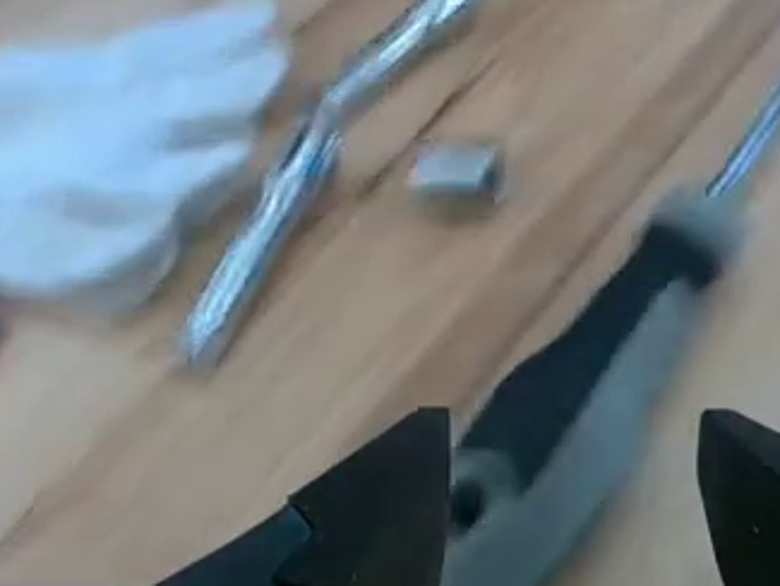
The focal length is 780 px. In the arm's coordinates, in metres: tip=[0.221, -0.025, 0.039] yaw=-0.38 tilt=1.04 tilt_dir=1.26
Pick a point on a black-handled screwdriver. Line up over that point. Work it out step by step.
Black-handled screwdriver: at (546, 457)
Where the gripper would land: (582, 537)
Gap right in the picture ≈ -0.005 m
Gap up in the picture ≈ 0.009 m
Picture right, in the arm's axes = (cos(yaw), sin(yaw)) = (cos(-0.38), sin(-0.38)) = (0.929, -0.371)
Picture up, in the arm's axes = (-sin(yaw), cos(yaw)) = (0.371, 0.929)
Move = gap right × picture right + gap up × picture up = -0.005 × (0.929, -0.371) + 0.009 × (0.371, 0.929) = (-0.001, 0.010) m
Target = tip + move = (0.221, -0.025) + (-0.001, 0.010) = (0.220, -0.015) m
Length of the move = √((-0.001)² + 0.010²) = 0.010 m
Lined up before moving (within 0.02 m)? 0.010 < 0.02, so yes
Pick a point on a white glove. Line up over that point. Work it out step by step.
White glove: at (6, 178)
Where the gripper would land: (582, 537)
Gap right in the picture ≈ -0.161 m
Gap up in the picture ≈ 0.118 m
Picture right, in the arm's axes = (cos(yaw), sin(yaw)) = (cos(-0.38), sin(-0.38)) = (0.929, -0.371)
Picture up, in the arm's axes = (-sin(yaw), cos(yaw)) = (0.371, 0.929)
Move = gap right × picture right + gap up × picture up = -0.161 × (0.929, -0.371) + 0.118 × (0.371, 0.929) = (-0.106, 0.169) m
Target = tip + move = (0.221, -0.025) + (-0.106, 0.169) = (0.115, 0.144) m
Length of the move = √((-0.106)² + 0.169²) = 0.199 m
Lined up before moving (within 0.02 m)? 0.199 ≥ 0.02, so no
